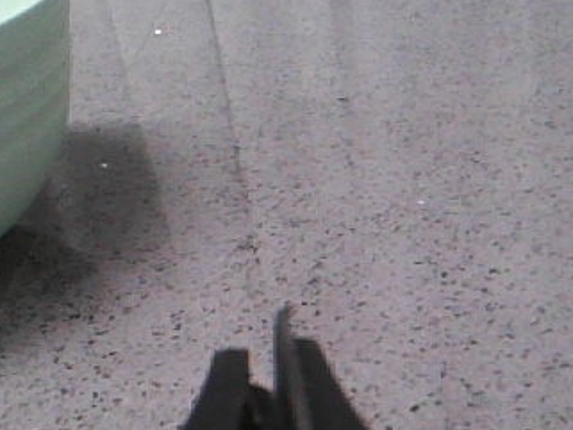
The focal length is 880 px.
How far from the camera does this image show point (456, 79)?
428 millimetres

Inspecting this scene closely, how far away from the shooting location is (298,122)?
1.339 ft

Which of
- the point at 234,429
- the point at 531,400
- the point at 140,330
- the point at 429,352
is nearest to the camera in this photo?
the point at 234,429

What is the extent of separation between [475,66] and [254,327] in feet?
0.733

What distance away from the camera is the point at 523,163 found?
0.344 metres

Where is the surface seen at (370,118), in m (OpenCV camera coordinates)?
(0.038, -0.044, 0.401)

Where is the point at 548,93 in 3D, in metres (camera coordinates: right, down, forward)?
(0.117, -0.055, 0.398)

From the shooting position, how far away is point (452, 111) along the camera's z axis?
1.295 feet

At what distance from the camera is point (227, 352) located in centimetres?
11.0

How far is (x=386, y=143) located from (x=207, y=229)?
93mm

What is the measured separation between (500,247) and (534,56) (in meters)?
0.177

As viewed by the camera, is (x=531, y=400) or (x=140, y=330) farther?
(x=140, y=330)

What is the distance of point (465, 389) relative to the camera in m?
0.238

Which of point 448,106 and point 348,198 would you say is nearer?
point 348,198

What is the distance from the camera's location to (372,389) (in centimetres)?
24.3

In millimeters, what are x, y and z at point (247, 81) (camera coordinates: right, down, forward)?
(-21, -72, 466)

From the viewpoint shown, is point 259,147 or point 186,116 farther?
point 186,116

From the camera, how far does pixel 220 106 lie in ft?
1.444

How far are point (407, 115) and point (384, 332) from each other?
0.524ft

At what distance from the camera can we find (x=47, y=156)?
0.979 feet

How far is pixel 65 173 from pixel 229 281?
0.132 m

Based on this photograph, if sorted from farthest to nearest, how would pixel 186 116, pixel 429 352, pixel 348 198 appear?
1. pixel 186 116
2. pixel 348 198
3. pixel 429 352

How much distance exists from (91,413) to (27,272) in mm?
89
